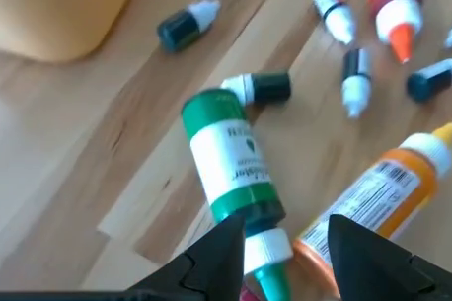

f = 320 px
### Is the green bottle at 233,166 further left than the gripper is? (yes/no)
Yes

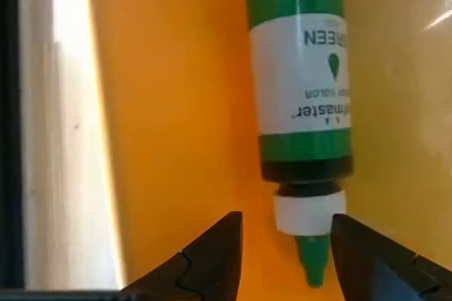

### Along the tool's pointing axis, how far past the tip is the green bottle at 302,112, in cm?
Around 0.8 cm

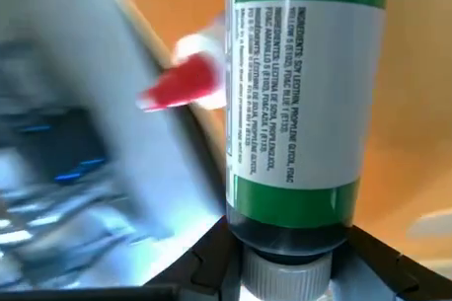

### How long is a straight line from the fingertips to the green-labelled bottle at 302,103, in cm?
Around 5.4 cm

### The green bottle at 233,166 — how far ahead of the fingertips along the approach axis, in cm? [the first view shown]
Around 5.4 cm

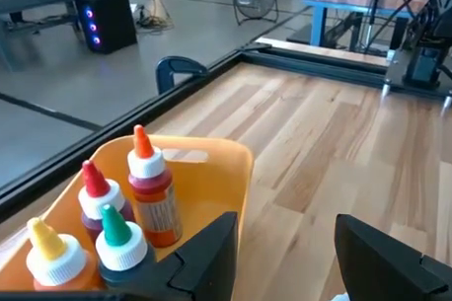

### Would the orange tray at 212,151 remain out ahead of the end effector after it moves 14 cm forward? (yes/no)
Yes

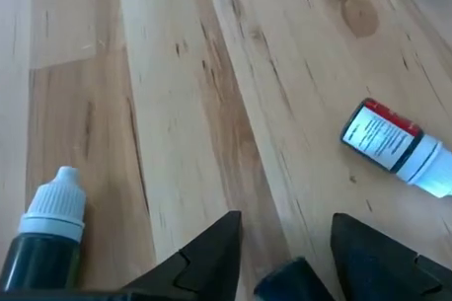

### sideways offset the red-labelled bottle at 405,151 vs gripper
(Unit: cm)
Right by 3.3 cm

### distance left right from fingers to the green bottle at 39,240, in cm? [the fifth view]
Left by 7.3 cm

